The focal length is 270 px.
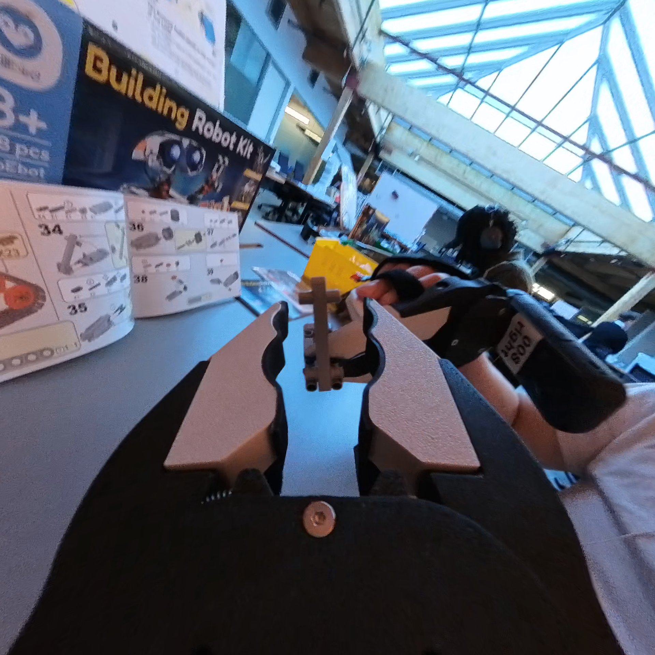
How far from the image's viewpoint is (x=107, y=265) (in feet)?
0.767

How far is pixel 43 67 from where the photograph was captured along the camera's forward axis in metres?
0.171

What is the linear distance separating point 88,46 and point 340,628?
1.028 ft

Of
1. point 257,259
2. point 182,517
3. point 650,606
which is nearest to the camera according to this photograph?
point 182,517

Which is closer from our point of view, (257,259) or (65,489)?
(65,489)

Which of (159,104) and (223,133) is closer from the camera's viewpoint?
(159,104)

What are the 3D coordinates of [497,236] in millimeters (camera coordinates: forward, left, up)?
(392, -243, 130)

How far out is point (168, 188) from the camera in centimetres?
29.4

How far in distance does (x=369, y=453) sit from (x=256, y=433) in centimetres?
3.3

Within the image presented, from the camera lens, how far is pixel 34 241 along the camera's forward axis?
0.190 metres

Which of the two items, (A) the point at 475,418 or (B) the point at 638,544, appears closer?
(A) the point at 475,418

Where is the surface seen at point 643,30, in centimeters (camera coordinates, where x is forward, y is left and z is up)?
(417.5, -480.1, 451.1)

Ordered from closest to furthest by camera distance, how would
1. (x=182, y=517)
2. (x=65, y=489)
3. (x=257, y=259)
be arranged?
(x=182, y=517), (x=65, y=489), (x=257, y=259)

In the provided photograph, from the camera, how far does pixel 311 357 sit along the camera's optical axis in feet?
0.570

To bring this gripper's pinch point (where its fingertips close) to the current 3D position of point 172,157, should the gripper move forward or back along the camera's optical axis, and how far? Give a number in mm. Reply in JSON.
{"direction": "forward", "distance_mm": 123}

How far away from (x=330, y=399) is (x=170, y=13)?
0.508m

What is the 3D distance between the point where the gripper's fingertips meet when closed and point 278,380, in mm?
209

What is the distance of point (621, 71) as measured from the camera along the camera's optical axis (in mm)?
4736

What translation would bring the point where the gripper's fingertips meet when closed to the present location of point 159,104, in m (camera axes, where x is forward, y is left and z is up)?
(0.085, 0.145, 0.179)

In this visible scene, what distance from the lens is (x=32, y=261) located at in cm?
19.1

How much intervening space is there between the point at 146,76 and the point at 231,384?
279 millimetres

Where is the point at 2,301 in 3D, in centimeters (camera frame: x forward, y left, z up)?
(18.2, 21.5, 1.7)

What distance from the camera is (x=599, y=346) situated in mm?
3328

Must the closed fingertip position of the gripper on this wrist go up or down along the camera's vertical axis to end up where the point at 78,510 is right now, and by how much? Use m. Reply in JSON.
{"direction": "down", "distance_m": 0.051}

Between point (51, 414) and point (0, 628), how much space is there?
0.110 m

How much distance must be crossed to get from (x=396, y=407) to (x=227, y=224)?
1.309 feet

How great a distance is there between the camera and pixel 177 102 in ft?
0.816
